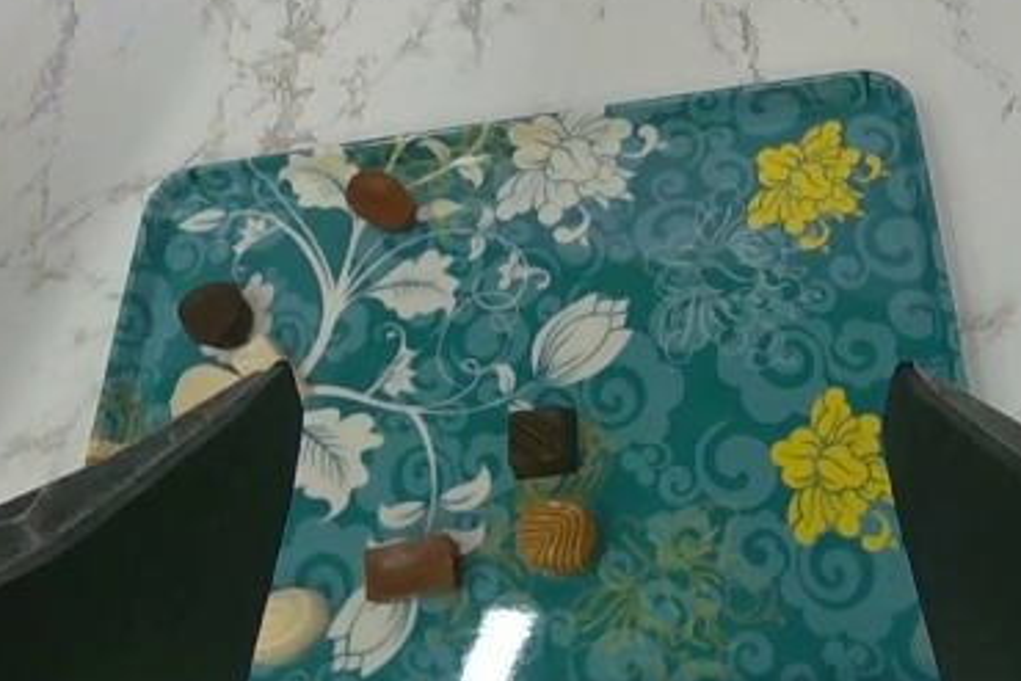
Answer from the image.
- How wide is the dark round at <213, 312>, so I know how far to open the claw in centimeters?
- 3.0 centimetres
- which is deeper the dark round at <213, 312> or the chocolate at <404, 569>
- the dark round
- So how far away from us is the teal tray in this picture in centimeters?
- 46.4 centimetres
